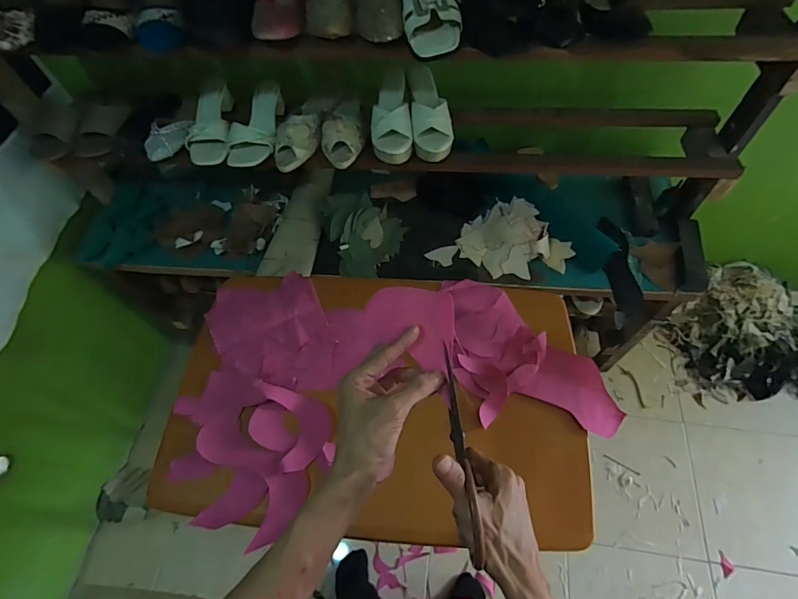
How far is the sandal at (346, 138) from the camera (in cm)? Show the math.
Endpoints: (344, 99), (344, 169)
Physical span ~ 14.9 cm
Apparent span = 169 - 99 = 70 px
Focal length ~ 420 px
Distance from the camera = focal length * physical span / apparent span = 420 * 14.9 / 70 = 89.4 cm
